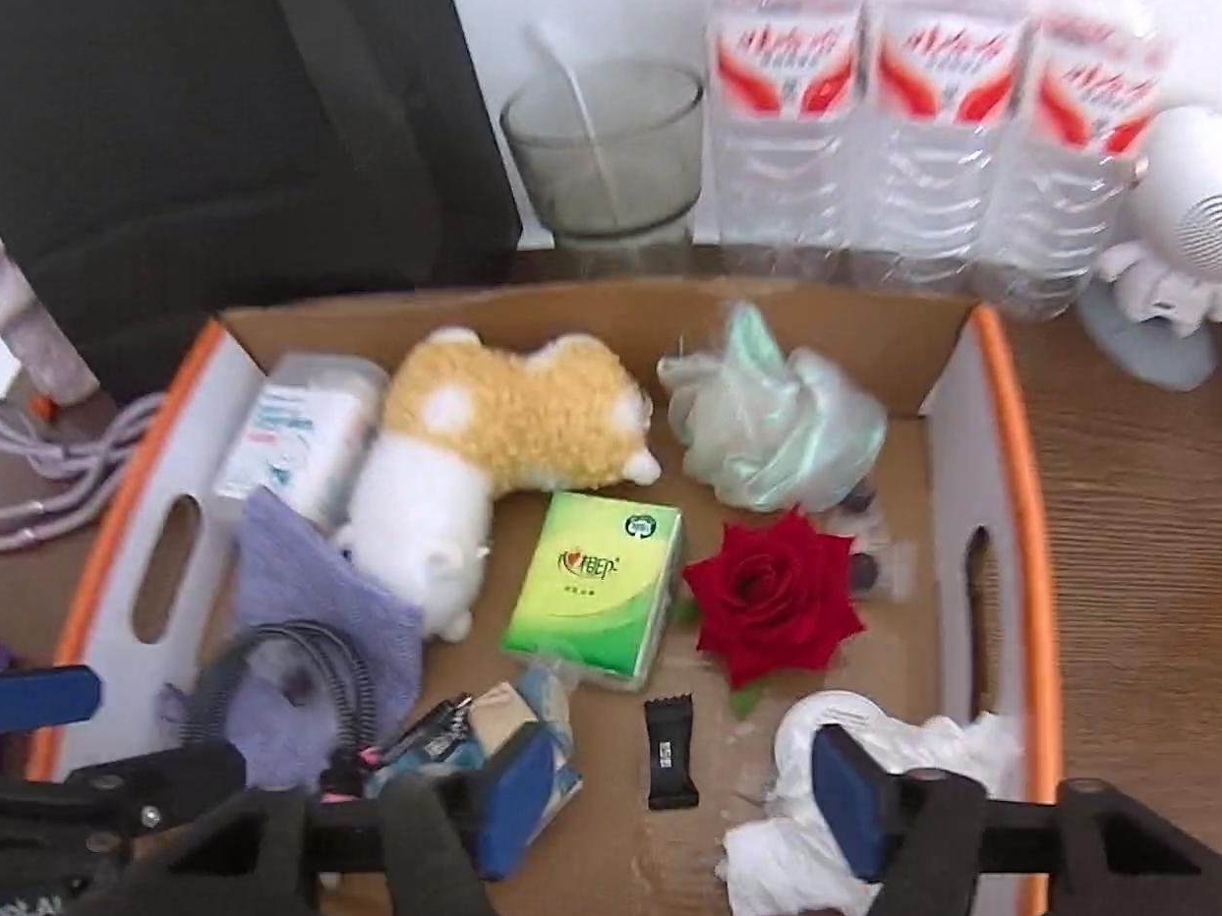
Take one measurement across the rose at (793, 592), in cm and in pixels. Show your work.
Physical size ≈ 5.0 cm
Opposite edges: (700, 613), (849, 580)
Size in the image = √((849 − 700)² + (613 − 580)²) = 153 px
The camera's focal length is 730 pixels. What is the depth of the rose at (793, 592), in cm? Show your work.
Distance from the camera = focal length × physical size ÷ size in the image = 730 × 5.0 ÷ 153 = 23.9 cm
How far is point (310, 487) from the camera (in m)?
0.259
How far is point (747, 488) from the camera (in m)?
0.256
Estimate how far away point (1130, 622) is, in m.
0.250
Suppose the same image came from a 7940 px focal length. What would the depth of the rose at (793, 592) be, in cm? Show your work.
Distance from the camera = focal length × physical size ÷ size in the image = 7940 × 5.0 ÷ 153 = 259.5 cm
